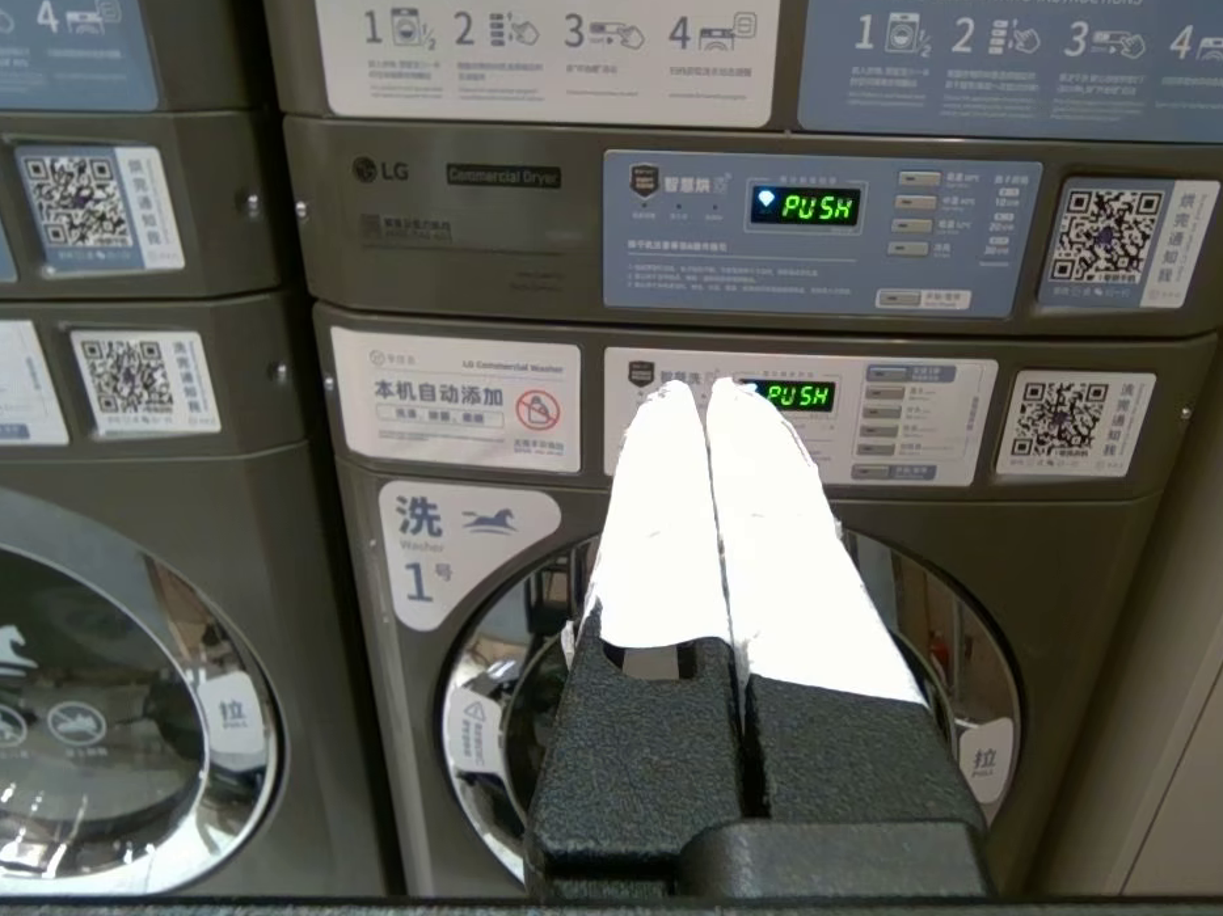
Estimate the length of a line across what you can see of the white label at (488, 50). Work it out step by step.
Real size ≈ 28.2 cm
Edge pixels: (323, 50), (776, 50)
Apparent size = 776 - 323 = 453 px
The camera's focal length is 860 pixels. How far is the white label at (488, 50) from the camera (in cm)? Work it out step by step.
Depth = focal length · real size / apparent size = 860 · 28.2 / 453 = 53.5 cm
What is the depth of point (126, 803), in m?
0.884
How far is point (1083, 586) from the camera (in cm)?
71.1
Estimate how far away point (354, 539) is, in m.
0.730
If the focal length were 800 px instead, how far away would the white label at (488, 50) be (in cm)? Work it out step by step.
Depth = focal length · real size / apparent size = 800 · 28.2 / 453 = 49.8 cm
